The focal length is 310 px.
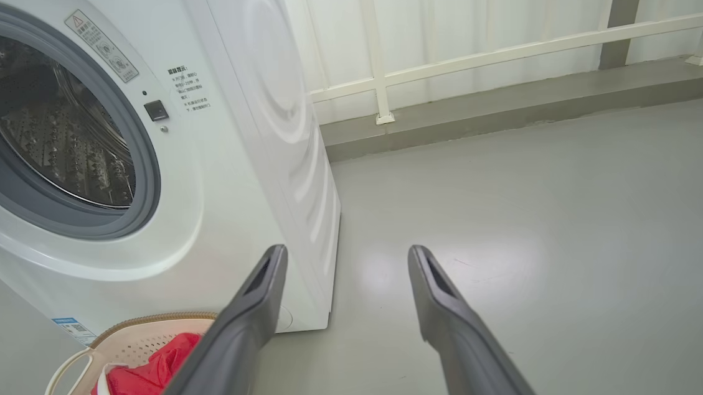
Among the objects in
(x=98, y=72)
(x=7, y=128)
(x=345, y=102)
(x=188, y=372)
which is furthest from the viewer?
(x=345, y=102)

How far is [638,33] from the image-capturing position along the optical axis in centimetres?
111.3

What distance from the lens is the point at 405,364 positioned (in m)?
0.520

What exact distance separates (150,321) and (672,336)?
89.9 centimetres

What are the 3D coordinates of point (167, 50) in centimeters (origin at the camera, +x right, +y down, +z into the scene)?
(-18.9, -15.1, 31.8)

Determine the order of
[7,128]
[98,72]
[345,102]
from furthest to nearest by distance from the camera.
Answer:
[345,102] > [7,128] > [98,72]

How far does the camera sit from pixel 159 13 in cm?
30.1

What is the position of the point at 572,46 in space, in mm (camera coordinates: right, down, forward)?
(803, -548, 1188)

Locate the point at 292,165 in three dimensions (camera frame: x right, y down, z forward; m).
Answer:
(-0.104, -0.056, 0.540)

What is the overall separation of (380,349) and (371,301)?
117 mm

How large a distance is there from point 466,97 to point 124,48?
1313mm

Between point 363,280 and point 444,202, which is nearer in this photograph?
point 363,280

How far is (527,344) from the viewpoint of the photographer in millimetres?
513

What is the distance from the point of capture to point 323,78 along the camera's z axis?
1.320m

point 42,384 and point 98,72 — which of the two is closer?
point 98,72

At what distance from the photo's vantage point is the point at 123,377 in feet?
1.412

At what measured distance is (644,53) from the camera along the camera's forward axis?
1.230 meters

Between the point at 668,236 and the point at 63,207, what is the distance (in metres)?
1.183

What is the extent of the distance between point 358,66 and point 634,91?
0.994m

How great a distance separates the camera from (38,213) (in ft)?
1.542

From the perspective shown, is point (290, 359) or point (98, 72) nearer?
point (98, 72)

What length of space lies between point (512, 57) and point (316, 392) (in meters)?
1.321

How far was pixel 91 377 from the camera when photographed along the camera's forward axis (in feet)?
1.599
